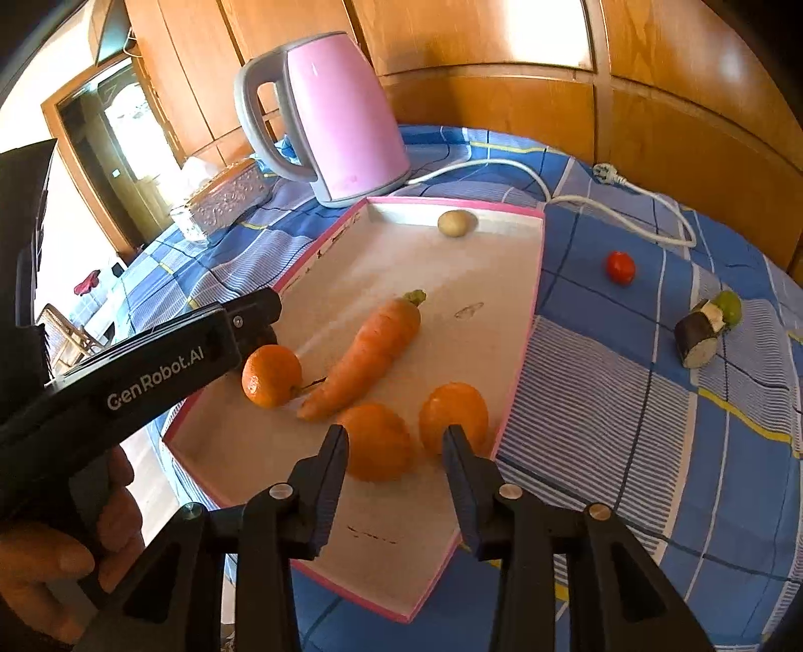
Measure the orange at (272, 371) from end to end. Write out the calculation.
True size ≈ 3.9 cm
Edge pixels: (272, 344), (272, 408)
Size in pixels = 408 - 344 = 64 px
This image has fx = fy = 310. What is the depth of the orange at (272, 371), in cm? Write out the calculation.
Distance from the camera = focal length · true size / size in pixels = 310 · 3.9 / 64 = 18.9 cm
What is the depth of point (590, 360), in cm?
17.2
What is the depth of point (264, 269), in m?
0.317
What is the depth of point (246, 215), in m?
0.483
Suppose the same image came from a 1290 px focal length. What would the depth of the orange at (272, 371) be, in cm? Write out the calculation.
Distance from the camera = focal length · true size / size in pixels = 1290 · 3.9 / 64 = 78.6 cm
